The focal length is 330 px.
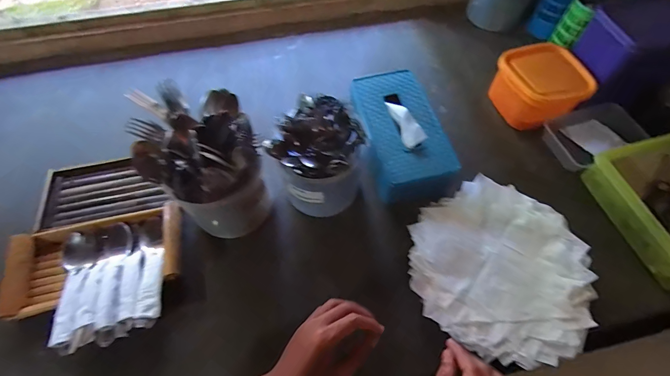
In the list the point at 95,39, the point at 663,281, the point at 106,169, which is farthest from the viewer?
the point at 95,39

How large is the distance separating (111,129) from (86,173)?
0.223 meters

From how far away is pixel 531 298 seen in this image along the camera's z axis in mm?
466

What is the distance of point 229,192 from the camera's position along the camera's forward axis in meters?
0.442

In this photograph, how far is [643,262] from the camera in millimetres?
525

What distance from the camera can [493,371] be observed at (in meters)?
0.365

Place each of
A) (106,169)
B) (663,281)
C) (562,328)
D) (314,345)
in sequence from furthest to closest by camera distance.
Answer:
1. (106,169)
2. (663,281)
3. (562,328)
4. (314,345)

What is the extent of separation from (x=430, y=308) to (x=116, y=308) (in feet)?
1.429

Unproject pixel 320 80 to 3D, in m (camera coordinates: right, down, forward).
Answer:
(-0.032, -0.241, 0.737)

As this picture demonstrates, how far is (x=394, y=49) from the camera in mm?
771

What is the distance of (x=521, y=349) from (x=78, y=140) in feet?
3.229

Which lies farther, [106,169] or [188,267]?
[106,169]

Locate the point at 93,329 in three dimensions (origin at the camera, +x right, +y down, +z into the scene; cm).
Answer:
(-32.7, 19.2, 44.6)

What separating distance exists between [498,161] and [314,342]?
1.640 feet

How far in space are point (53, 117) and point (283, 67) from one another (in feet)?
1.729

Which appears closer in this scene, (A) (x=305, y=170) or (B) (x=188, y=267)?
(A) (x=305, y=170)

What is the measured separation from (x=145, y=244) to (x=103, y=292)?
0.274ft

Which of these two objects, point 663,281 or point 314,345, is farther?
point 663,281

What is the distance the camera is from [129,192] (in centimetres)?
59.6

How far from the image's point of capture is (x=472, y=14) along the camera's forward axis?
2.668 ft

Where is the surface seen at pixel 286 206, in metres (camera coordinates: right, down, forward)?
(-0.083, 0.031, 0.562)

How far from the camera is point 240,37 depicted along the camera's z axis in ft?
2.571

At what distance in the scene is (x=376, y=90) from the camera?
597mm
